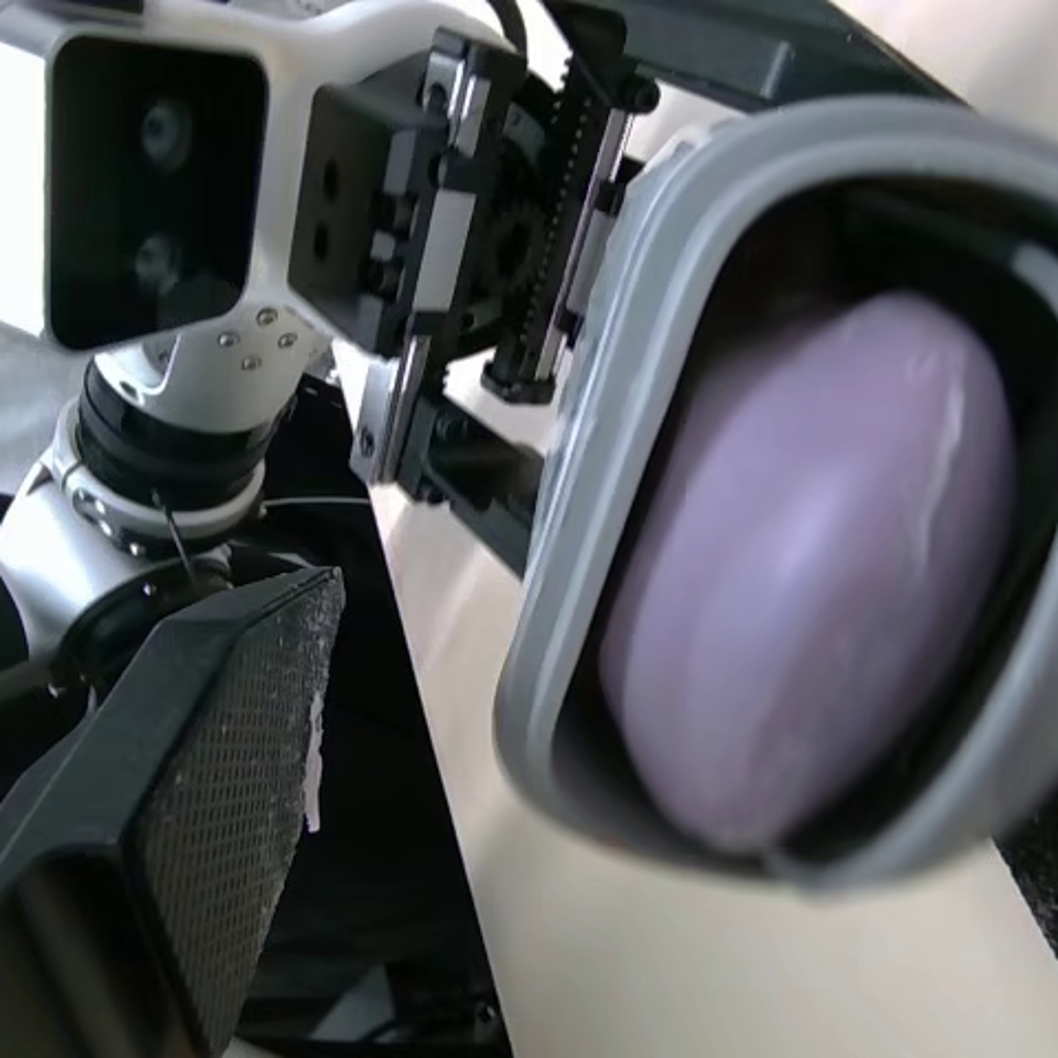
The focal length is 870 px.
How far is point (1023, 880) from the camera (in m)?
0.078
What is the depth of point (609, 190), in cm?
14.2
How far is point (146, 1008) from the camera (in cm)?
6.3
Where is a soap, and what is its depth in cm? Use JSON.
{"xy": [812, 574], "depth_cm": 5.4}
